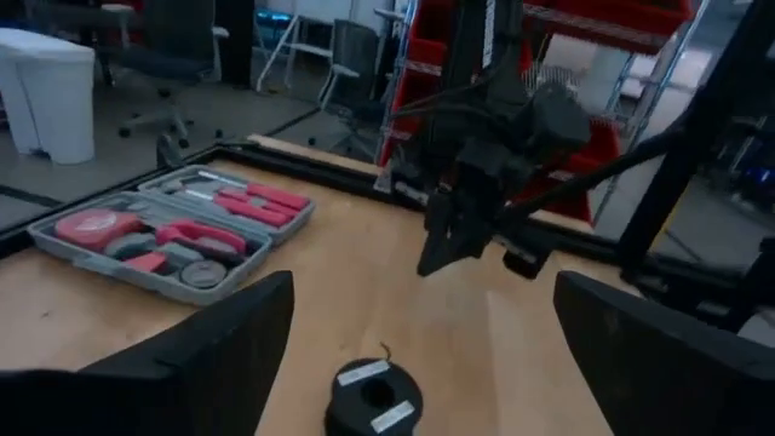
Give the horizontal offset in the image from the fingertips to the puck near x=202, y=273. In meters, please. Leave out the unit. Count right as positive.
-0.194
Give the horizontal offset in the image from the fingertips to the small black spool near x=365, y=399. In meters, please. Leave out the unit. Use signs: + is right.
-0.028
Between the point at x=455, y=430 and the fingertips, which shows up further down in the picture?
the point at x=455, y=430
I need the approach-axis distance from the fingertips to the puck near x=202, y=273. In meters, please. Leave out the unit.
0.244
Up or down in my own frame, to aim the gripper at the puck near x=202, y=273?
down
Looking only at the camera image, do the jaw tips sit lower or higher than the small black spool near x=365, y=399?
higher
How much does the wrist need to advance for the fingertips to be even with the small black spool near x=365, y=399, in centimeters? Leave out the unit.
12.4
